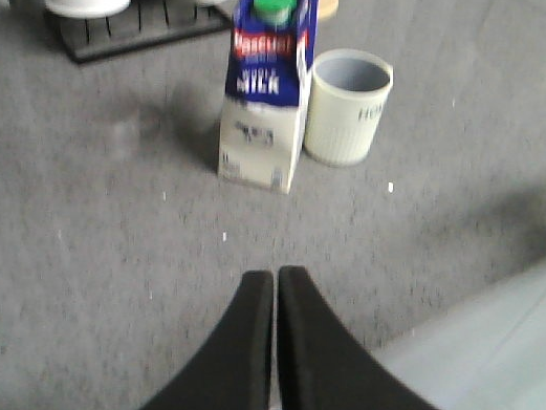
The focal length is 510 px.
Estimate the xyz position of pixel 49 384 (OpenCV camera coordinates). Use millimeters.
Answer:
(-153, 122, 370)

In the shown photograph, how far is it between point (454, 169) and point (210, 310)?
29.2 cm

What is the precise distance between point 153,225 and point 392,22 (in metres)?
0.485

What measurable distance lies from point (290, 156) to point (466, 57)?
359mm

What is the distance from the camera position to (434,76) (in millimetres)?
649

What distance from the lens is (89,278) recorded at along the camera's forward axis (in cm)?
42.8

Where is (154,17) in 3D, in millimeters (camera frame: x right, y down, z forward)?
(-165, -262, 710)

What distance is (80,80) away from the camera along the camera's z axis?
0.606 m

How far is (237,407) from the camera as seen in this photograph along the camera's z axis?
67 millimetres

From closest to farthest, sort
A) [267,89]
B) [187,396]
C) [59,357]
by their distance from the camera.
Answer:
[187,396] < [59,357] < [267,89]

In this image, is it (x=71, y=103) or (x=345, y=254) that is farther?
(x=71, y=103)

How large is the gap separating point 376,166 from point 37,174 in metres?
0.336

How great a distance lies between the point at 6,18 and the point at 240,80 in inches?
17.27

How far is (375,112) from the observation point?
500mm

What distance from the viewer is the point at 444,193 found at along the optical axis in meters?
0.510

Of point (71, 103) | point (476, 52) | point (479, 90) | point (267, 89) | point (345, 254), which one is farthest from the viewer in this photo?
point (476, 52)

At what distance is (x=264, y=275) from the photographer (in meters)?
0.113

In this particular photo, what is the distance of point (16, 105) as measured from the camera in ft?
1.856

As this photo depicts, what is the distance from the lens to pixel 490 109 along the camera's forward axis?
0.603m

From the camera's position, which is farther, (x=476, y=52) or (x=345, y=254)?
(x=476, y=52)

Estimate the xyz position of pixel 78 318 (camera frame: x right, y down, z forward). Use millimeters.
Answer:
(-148, 85, 404)

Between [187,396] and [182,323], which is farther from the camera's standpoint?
[182,323]

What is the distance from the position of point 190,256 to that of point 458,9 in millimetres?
596
